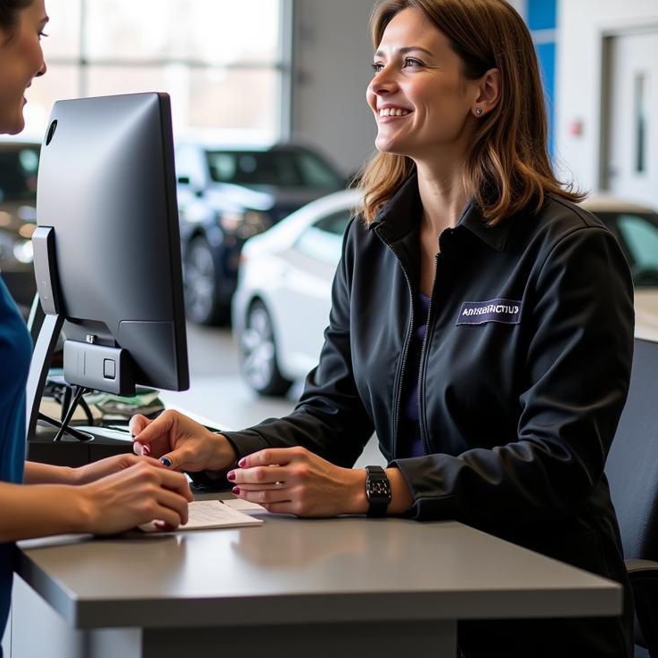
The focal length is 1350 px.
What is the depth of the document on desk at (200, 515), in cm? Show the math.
Opposite edges: (140, 529), (262, 520)
Physical size ≈ 17.1 cm
Size in pixels = sqrt((262 - 140)^2 + (529 - 520)^2) = 122 px
Distance = focal length * physical size / size in pixels = 1350 * 17.1 / 122 = 189.2 cm
